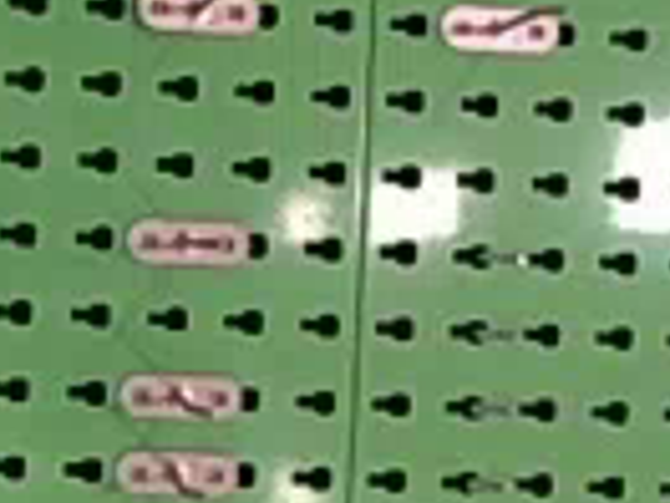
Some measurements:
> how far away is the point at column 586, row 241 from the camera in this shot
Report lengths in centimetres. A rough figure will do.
Approximately 76cm.
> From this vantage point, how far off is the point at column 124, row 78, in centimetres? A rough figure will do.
Approximately 69cm.
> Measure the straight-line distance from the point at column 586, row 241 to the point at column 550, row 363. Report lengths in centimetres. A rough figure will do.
Approximately 8cm.
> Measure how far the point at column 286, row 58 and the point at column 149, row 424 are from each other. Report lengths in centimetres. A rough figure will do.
Approximately 25cm.
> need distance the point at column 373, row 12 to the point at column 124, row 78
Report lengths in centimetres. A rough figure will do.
Approximately 17cm.
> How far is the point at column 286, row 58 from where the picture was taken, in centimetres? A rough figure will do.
Approximately 72cm.
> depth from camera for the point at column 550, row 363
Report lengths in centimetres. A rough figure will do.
Approximately 76cm.
